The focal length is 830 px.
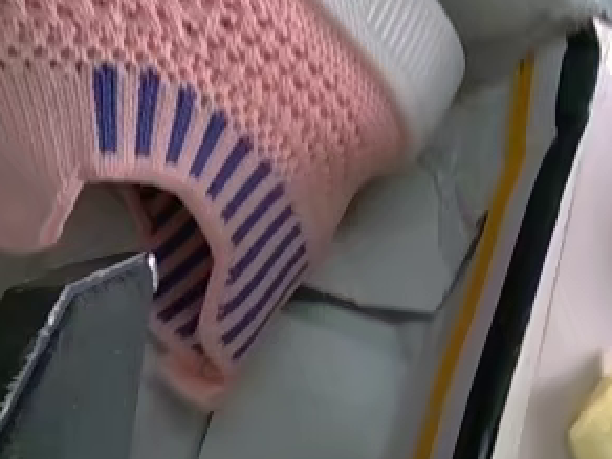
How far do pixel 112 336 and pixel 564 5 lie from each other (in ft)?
0.336

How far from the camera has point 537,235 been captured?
0.454 ft

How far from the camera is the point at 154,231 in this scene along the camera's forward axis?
13.8 cm

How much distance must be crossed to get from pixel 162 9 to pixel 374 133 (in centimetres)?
4.2

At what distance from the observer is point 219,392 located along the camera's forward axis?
0.143m

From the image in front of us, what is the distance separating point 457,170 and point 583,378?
0.117 metres

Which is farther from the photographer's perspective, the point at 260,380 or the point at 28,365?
the point at 260,380

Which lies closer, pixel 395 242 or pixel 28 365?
pixel 28 365

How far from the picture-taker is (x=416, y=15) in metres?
0.143

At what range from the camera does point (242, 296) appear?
0.136 metres

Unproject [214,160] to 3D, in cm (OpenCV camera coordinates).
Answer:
(-1.3, -1.0, 12.4)

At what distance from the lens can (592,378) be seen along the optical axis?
0.244 meters

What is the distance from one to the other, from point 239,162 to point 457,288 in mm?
44

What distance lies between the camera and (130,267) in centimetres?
9.7

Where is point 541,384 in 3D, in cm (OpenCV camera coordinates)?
(6.7, 4.4, 22.9)

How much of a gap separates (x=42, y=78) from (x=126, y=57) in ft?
0.037

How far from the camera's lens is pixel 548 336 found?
0.234 meters

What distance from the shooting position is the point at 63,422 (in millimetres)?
71

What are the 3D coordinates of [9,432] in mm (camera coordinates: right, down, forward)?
(-22, 15, 62)
